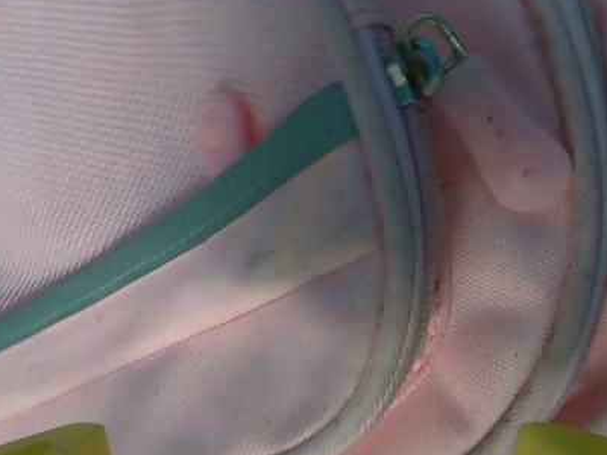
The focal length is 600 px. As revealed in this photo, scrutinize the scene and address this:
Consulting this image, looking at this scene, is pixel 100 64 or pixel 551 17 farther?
pixel 100 64

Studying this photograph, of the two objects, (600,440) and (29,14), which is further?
(29,14)

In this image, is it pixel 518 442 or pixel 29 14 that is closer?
pixel 518 442

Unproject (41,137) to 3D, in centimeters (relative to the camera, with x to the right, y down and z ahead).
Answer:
(-6.6, -2.3, 15.0)

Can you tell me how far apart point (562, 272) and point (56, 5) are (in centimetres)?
12.7

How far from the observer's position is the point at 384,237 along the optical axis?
0.319 feet

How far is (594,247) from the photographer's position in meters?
0.107

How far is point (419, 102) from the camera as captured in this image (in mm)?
99

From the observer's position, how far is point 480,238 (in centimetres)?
11.0

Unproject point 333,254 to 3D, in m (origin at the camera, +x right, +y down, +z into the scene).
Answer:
(0.005, 0.005, 0.103)

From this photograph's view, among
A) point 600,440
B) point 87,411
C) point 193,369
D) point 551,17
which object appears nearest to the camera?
point 600,440

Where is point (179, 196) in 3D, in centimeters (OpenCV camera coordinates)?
(-2.6, -0.7, 12.6)

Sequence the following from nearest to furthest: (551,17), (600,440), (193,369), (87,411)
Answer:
1. (600,440)
2. (551,17)
3. (193,369)
4. (87,411)

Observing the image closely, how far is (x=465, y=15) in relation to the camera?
0.363 feet

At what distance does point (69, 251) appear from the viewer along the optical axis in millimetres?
150

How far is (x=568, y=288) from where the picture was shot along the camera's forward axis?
0.108m

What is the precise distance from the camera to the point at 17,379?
16.6cm

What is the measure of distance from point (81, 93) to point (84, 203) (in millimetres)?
26

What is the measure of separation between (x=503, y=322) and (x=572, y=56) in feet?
0.164

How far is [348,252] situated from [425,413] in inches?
1.63

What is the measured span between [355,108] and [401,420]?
0.214ft

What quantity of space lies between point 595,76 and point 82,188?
0.376 feet

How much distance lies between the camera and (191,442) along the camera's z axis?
12.6cm
